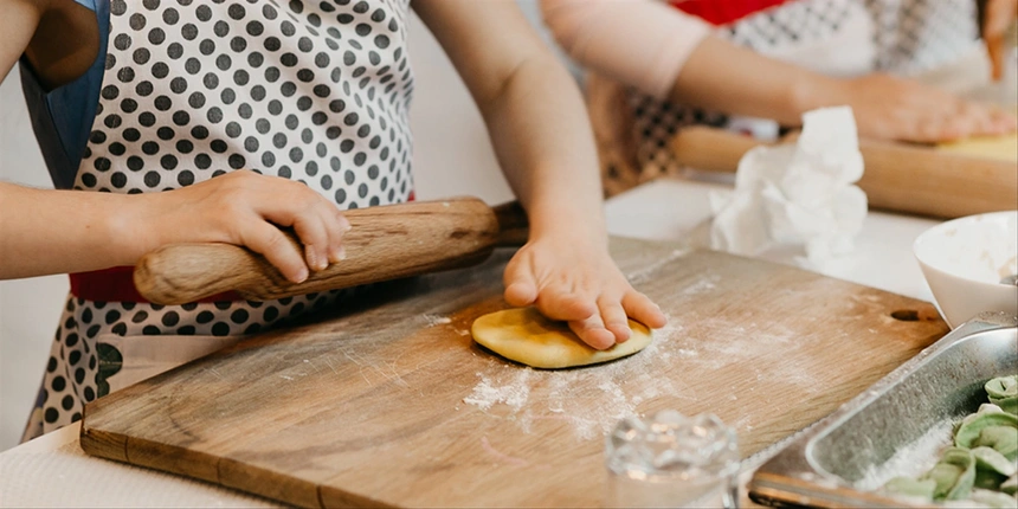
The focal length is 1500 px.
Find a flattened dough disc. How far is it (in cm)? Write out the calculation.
Position in the image: (548, 339)
Endpoints: (470, 329), (643, 348)
Apparent size = √((643 − 470)² + (348 − 329)²) = 174 px
Physical size ≈ 11.5 cm
Distance = focal length × physical size / apparent size = 1500 × 11.5 / 174 = 99.1 cm
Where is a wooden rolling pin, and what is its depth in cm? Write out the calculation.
Position in the image: (361, 244)
Endpoints: (137, 287), (524, 223)
Apparent size = √((524 − 137)² + (287 − 223)²) = 392 px
Physical size ≈ 26.7 cm
Distance = focal length × physical size / apparent size = 1500 × 26.7 / 392 = 102.2 cm
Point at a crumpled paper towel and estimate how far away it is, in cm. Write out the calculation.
Position in the image: (796, 194)
Endpoints: (728, 251), (857, 141)
Apparent size = √((857 − 728)² + (251 − 141)²) = 170 px
Physical size ≈ 14.3 cm
Distance = focal length × physical size / apparent size = 1500 × 14.3 / 170 = 126.2 cm
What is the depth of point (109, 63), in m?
0.979
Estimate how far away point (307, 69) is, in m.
1.047
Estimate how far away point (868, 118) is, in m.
1.476
